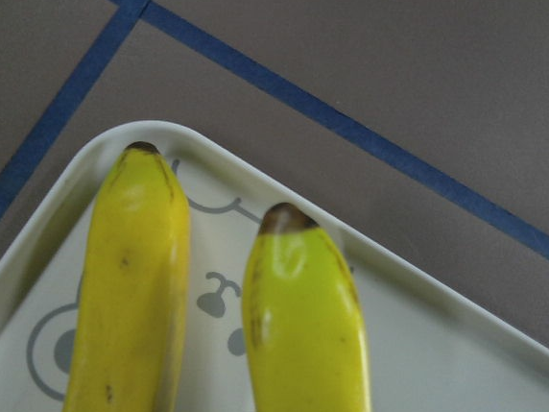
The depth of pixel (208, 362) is 7 in.
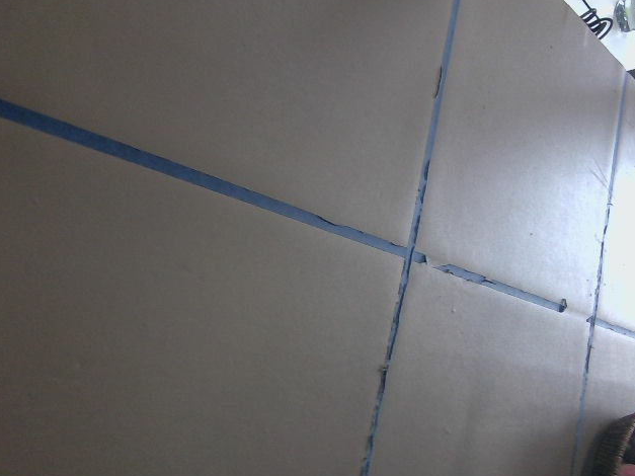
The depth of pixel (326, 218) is 15 in.
